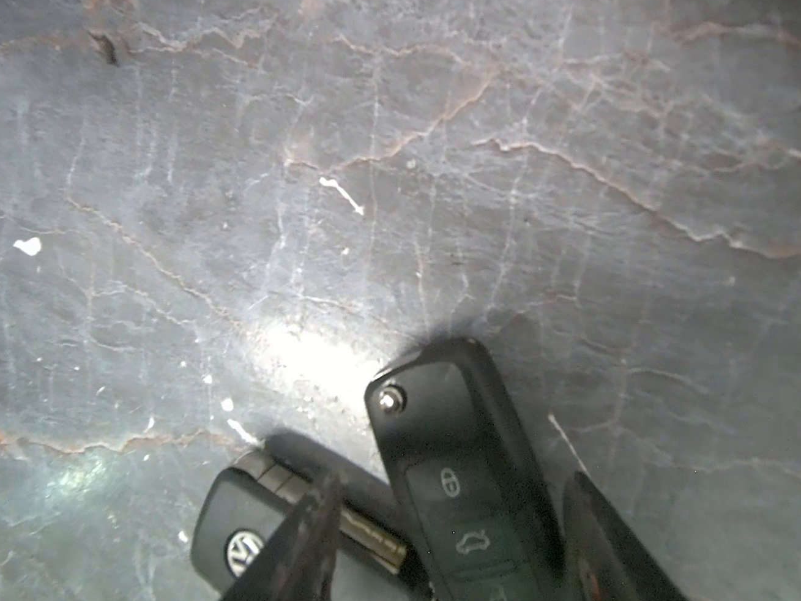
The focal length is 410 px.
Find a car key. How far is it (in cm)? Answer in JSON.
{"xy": [454, 445], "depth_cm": 9.2}
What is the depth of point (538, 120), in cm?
10.1
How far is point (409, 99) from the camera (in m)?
0.11
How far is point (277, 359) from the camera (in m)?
0.12
